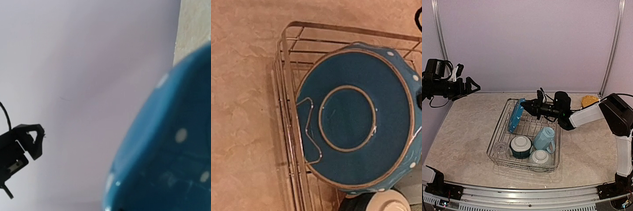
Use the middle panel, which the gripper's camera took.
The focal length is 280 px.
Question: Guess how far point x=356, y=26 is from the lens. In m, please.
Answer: Approx. 0.564 m

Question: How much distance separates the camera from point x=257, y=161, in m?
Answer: Approx. 0.390 m

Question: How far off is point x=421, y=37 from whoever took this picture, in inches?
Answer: Approx. 24.5 in

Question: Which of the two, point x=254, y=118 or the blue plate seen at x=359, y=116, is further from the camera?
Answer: Point x=254, y=118

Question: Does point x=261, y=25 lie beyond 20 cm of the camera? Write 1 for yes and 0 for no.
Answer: 1

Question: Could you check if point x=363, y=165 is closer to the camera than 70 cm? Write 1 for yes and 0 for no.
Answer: 1

